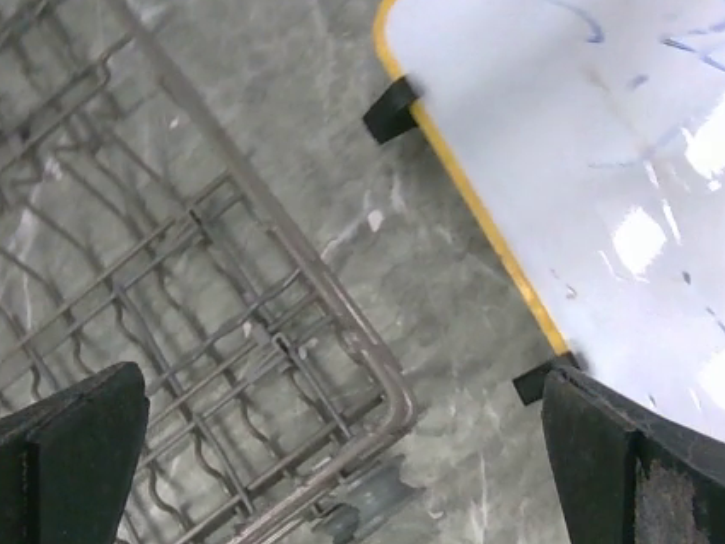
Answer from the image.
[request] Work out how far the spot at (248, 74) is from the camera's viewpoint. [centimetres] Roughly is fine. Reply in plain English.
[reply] The camera sees the spot at (248, 74) at a depth of 38cm.
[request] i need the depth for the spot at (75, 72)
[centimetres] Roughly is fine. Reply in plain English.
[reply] From the lens, the spot at (75, 72) is about 40cm away.
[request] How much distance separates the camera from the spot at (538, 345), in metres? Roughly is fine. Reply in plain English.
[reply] From the lens, the spot at (538, 345) is about 0.31m away.
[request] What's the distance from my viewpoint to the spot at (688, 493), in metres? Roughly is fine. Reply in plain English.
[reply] Along the camera's viewing axis, the spot at (688, 493) is 0.09m out.
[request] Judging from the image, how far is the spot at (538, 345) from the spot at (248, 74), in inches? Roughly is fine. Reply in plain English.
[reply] In the real scene, the spot at (538, 345) and the spot at (248, 74) are separated by 9in, point to point.
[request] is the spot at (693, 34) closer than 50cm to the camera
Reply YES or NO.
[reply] YES
